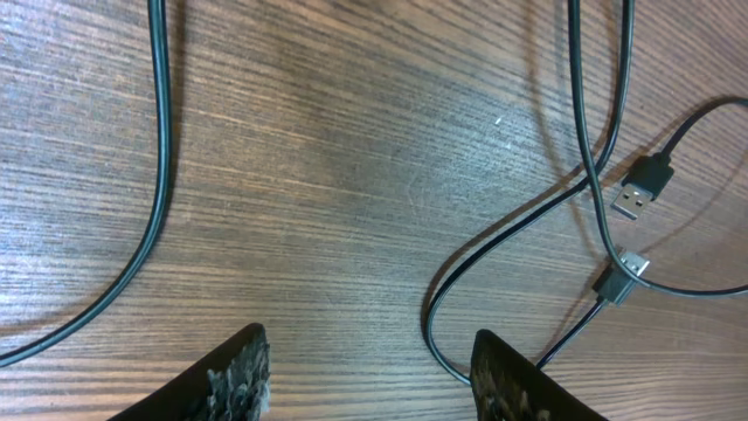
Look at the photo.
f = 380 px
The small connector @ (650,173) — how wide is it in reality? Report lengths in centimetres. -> 1.7 centimetres
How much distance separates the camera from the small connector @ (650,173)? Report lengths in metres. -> 0.176 metres
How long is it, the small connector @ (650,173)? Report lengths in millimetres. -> 32 millimetres
